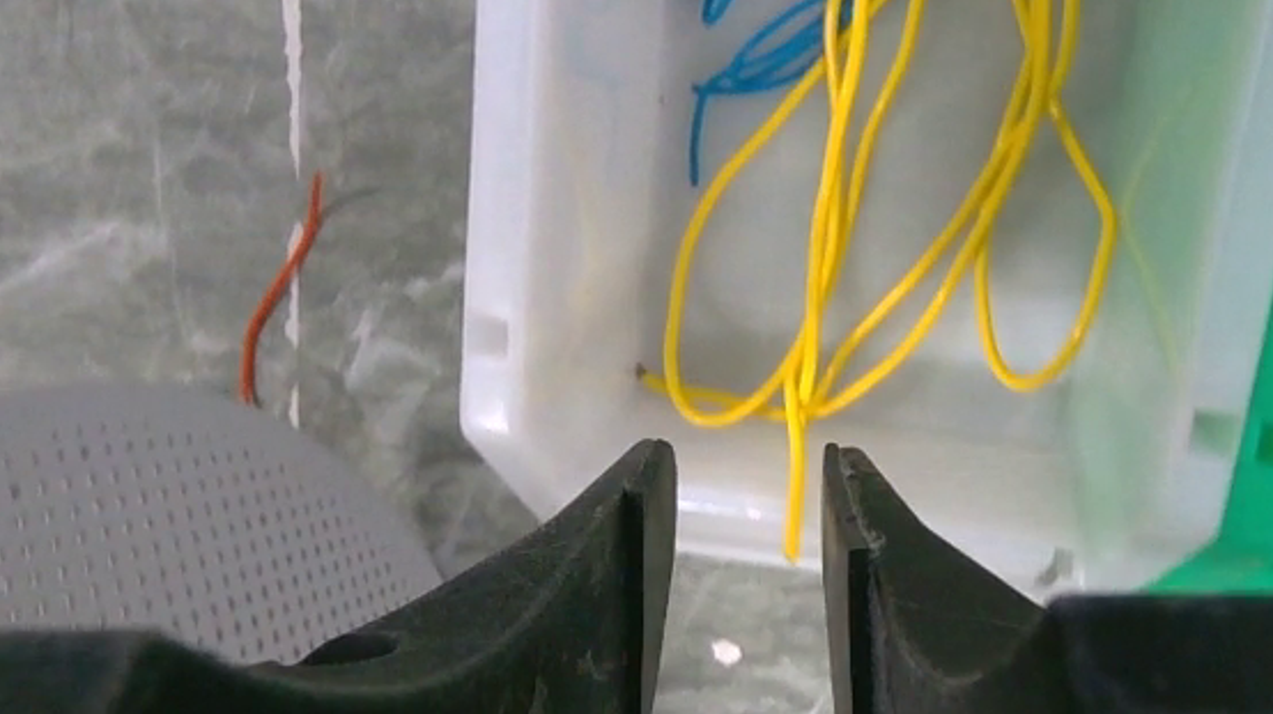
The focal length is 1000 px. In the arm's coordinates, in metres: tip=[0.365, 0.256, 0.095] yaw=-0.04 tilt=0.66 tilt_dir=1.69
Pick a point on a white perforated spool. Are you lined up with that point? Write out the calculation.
White perforated spool: at (95, 506)
Spot straight below the gripper: (791, 377)
Gap right in the image ≈ -0.109 m
Gap up in the image ≈ -0.010 m
Image right, in the arm's axes = (cos(yaw), sin(yaw)) = (cos(-0.04), sin(-0.04)) = (0.999, -0.040)
Image up, in the arm's axes = (-sin(yaw), cos(yaw)) = (0.040, 0.999)
Move = gap right * image right + gap up * image up = -0.109 * (0.999, -0.040) + (-0.010) * (0.040, 0.999) = (-0.109, -0.006) m
Goal = tip + move = (0.365, 0.256) + (-0.109, -0.006) = (0.256, 0.250) m
Length of the move = sqrt((-0.109)^2 + (-0.006)^2) = 0.109 m
Lined up (within 0.02 m)? 0.109 >= 0.02, so no
